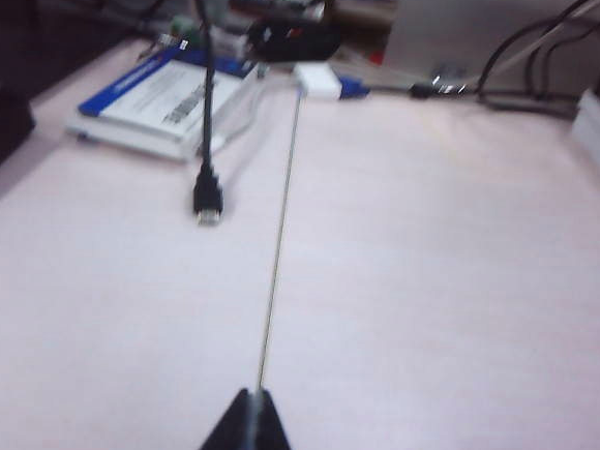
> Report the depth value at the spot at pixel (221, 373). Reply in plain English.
The camera is 9.4 in from the spot at pixel (221, 373).
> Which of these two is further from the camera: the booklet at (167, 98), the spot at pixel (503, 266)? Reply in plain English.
It's the booklet at (167, 98).
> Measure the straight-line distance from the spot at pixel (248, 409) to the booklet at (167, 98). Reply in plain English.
Somewhere around 14.2 in.
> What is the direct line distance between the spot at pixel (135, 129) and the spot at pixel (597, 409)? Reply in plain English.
14.0 in or so.
